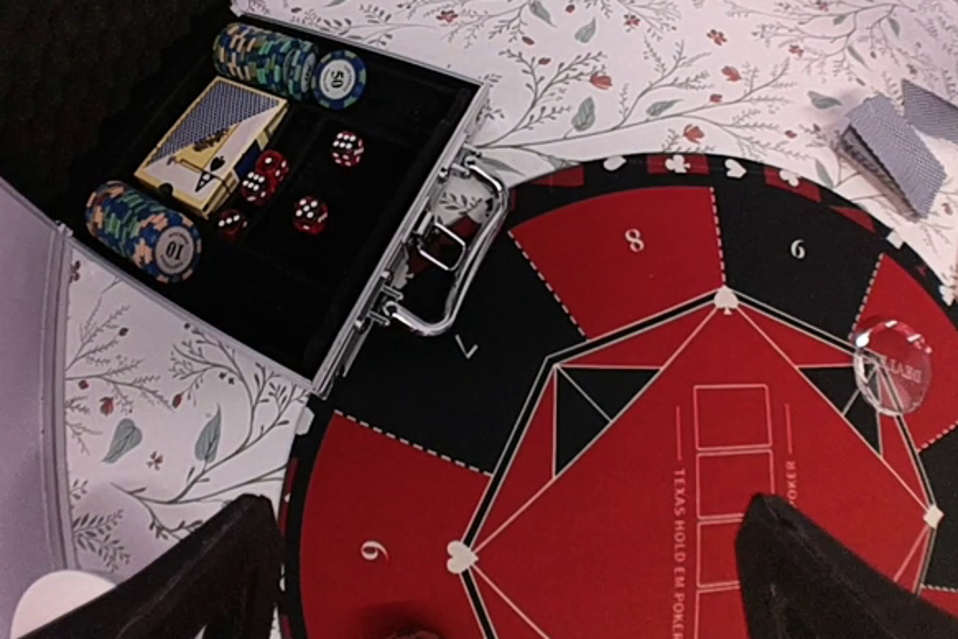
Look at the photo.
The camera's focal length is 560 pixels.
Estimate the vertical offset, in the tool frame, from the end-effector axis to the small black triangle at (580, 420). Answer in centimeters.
It's 11.3cm down in the gripper's frame.

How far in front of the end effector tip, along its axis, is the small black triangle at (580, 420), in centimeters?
About 15.1cm along the axis.

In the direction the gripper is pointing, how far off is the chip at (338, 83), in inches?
11.5in forward.

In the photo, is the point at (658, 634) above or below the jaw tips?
The point at (658, 634) appears below the jaw tips in the photo.

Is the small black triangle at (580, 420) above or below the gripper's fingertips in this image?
The small black triangle at (580, 420) appears above the gripper's fingertips in the image.

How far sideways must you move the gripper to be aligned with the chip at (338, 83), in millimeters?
110mm left, approximately.

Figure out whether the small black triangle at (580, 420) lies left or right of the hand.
Right, as far as I can tell.

